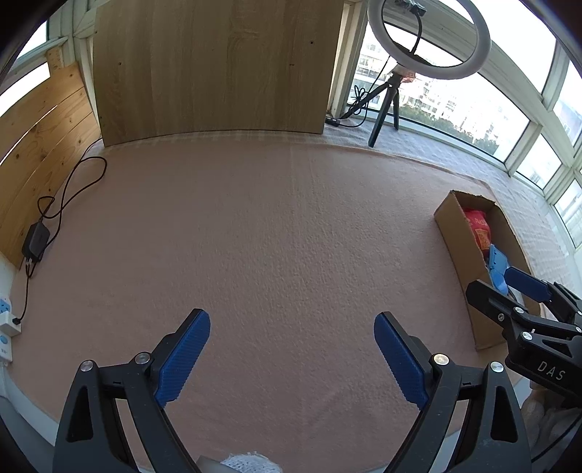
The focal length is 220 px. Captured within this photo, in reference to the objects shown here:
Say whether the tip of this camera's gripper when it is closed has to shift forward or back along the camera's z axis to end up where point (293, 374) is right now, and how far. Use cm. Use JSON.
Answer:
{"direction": "forward", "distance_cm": 6.7}

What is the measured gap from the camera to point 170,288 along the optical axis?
0.23 meters

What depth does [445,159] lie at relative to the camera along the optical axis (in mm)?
504

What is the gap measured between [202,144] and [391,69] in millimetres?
463

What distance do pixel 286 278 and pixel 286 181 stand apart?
16.6 cm

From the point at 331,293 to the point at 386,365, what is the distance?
0.348 ft

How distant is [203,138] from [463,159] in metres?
0.78

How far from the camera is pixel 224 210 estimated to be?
297 millimetres

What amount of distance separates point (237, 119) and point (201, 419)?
19.80 inches

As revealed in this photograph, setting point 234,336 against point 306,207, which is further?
point 306,207

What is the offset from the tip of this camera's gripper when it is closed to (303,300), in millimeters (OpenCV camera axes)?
(12, 23, 112)

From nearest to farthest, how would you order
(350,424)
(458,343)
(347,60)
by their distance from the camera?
(350,424) → (458,343) → (347,60)

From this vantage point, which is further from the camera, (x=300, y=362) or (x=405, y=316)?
(x=405, y=316)

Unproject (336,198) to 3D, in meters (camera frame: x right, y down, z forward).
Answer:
(0.068, -0.076, 0.334)

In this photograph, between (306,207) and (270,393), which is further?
(306,207)

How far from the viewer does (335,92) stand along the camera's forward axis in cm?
45.7

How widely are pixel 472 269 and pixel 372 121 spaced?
1.607 feet

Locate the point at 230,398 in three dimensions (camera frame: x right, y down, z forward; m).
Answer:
(-0.060, 0.146, 0.176)

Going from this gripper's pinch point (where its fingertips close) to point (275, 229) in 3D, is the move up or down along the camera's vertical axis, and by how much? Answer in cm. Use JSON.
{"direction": "up", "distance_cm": 5.9}

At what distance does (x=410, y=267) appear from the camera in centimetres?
28.1

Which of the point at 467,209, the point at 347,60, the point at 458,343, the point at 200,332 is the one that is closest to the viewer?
the point at 200,332

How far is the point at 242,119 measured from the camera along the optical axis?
40.7 cm

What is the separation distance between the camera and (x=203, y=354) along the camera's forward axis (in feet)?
0.64

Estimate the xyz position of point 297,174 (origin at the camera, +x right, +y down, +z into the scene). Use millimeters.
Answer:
(8, -121, 355)

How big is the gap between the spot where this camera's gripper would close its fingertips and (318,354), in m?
0.11

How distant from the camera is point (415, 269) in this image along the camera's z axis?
0.28 m

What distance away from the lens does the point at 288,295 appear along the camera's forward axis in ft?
0.80
